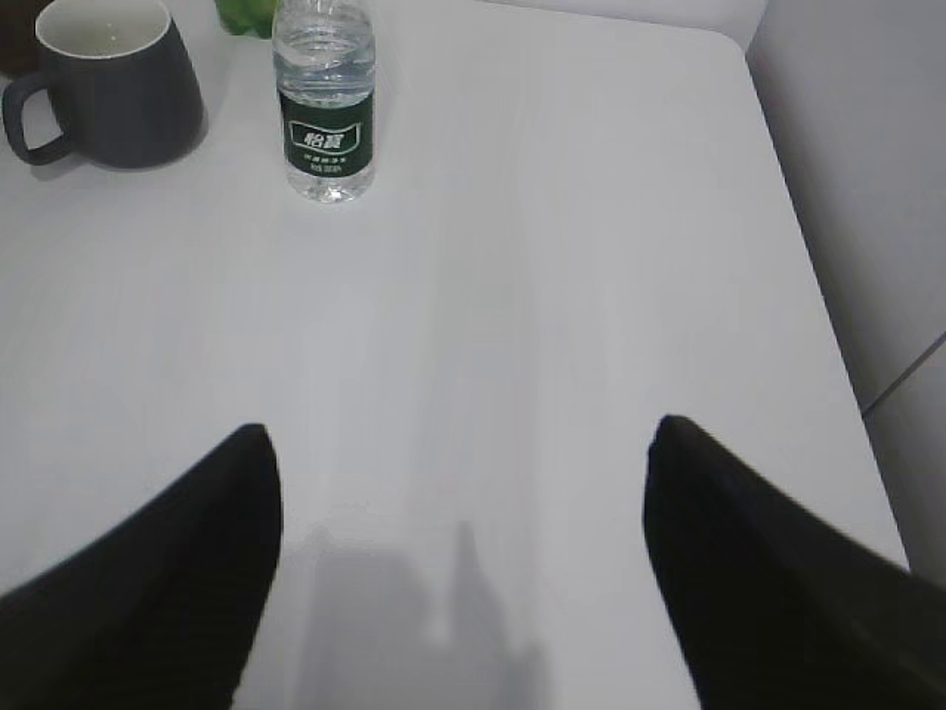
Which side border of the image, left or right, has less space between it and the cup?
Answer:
left
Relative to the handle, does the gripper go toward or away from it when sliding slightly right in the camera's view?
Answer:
away from
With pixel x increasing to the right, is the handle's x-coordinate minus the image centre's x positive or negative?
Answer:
negative
